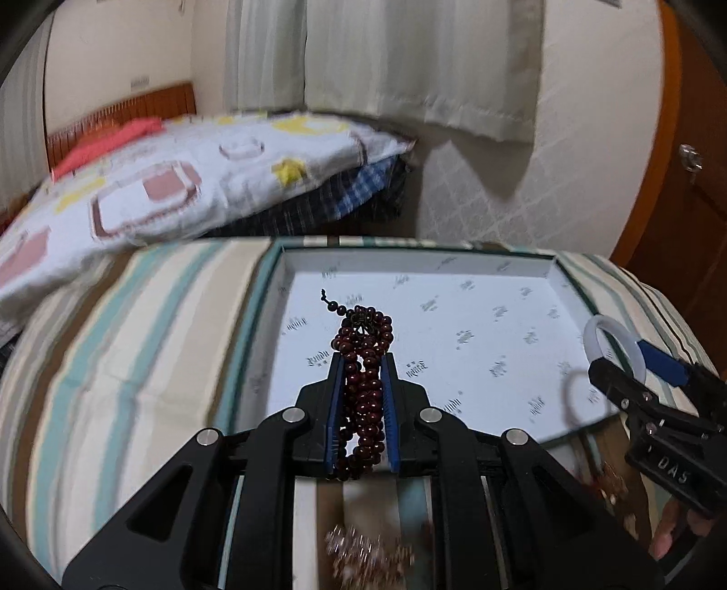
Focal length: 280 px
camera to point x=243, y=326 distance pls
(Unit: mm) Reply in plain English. The range from the camera to point x=243, y=326 is 232 mm.
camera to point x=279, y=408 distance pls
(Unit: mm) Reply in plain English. The range from the camera to point x=279, y=408 is 178 mm.
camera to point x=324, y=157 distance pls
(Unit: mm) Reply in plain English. The range from the camera to point x=324, y=157 is 629 mm.
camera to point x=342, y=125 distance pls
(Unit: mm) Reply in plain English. The range from the camera to point x=342, y=125 is 783 mm.
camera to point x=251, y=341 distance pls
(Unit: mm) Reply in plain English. The range from the camera to point x=251, y=341 is 185 mm.
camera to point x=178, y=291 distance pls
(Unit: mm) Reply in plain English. The range from the camera to point x=178, y=291 is 257 mm.
